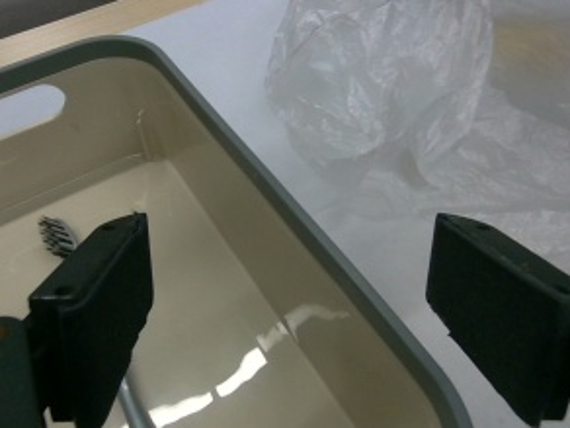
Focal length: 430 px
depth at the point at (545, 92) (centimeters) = 32.8
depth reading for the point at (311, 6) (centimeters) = 28.2
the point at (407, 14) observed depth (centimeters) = 19.5
